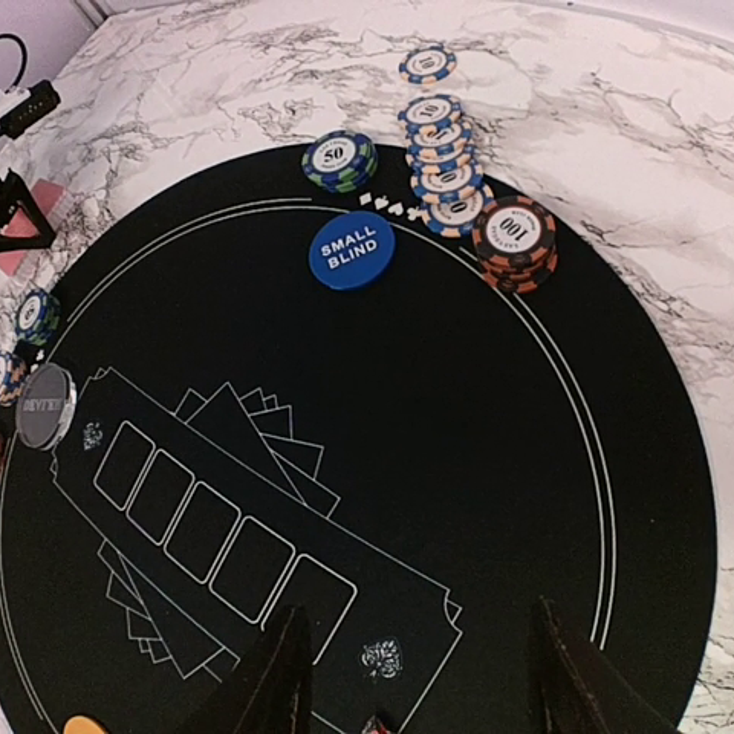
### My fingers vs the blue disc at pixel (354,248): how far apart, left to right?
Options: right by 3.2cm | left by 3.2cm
left by 3.2cm

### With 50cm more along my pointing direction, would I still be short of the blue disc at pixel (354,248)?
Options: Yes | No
No

